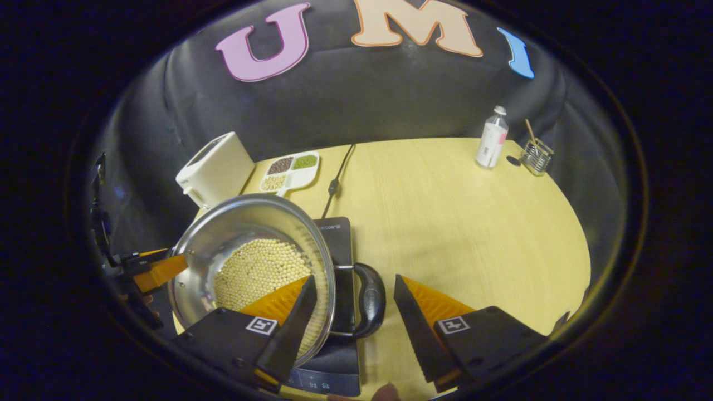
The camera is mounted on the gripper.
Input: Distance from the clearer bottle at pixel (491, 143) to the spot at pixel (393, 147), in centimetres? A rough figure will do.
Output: ~28 cm
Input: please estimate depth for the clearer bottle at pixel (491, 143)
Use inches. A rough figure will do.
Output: ~13 in
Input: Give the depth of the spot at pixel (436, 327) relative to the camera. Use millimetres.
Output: ~64 mm
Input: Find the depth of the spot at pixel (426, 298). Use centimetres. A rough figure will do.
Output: ~10 cm
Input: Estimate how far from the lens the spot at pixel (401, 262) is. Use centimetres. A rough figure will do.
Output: ~27 cm
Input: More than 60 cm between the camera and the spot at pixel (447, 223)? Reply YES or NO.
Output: NO
